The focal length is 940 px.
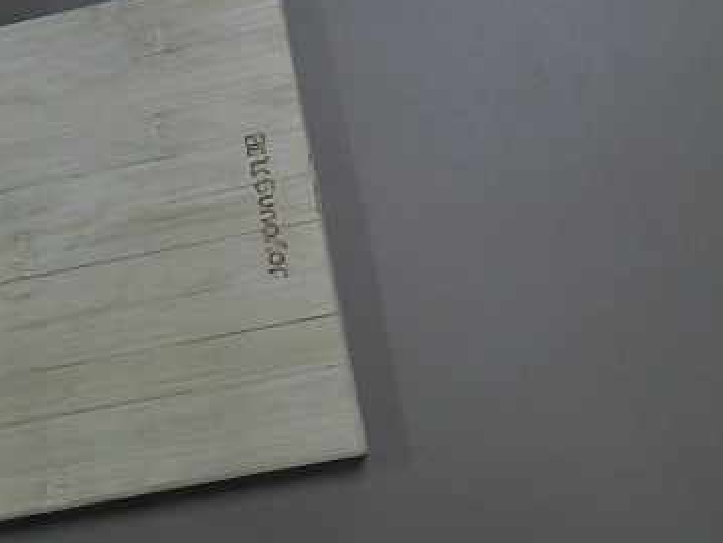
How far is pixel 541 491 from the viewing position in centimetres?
42.2

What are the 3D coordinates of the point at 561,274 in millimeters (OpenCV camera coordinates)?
(91, 1, 436)

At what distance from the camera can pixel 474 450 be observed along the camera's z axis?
42.7 cm

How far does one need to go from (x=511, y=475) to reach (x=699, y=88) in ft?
0.650

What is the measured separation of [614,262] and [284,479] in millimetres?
180

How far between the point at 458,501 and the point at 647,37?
233 mm

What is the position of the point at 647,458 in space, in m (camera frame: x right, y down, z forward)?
(0.125, 0.082, 0.422)

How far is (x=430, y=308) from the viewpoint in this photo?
17.23 inches

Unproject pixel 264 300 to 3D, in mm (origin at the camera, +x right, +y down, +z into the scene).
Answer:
(-45, 13, 427)

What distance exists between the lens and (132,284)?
1.418 ft

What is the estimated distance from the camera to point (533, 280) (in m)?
0.437

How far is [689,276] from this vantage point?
432mm

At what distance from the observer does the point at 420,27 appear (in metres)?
0.459

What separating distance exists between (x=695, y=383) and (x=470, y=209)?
125 millimetres

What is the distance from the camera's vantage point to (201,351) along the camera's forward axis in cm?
42.6

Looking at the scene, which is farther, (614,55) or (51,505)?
(614,55)

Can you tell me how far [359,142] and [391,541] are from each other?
0.186m

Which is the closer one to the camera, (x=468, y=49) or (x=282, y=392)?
(x=282, y=392)

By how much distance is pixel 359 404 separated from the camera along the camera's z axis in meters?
0.421

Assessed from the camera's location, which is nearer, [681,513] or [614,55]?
[681,513]

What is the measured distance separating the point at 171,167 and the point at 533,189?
6.72 inches
